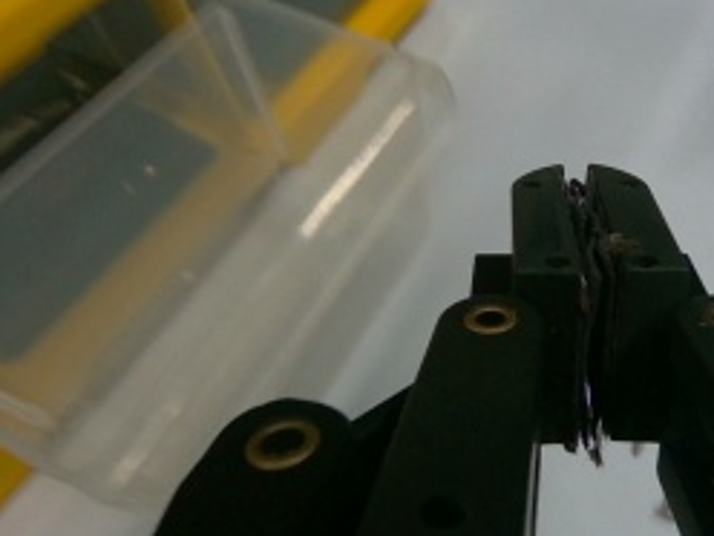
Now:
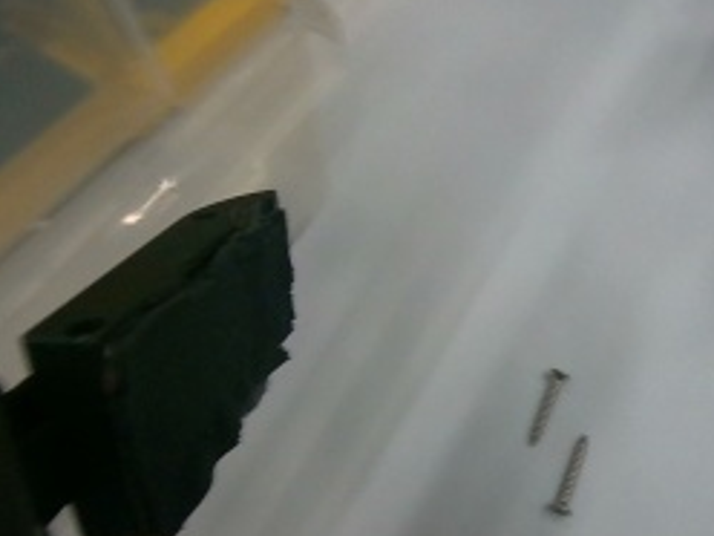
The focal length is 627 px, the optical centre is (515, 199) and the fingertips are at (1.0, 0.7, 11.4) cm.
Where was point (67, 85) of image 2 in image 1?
[194, 150]
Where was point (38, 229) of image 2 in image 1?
[179, 279]
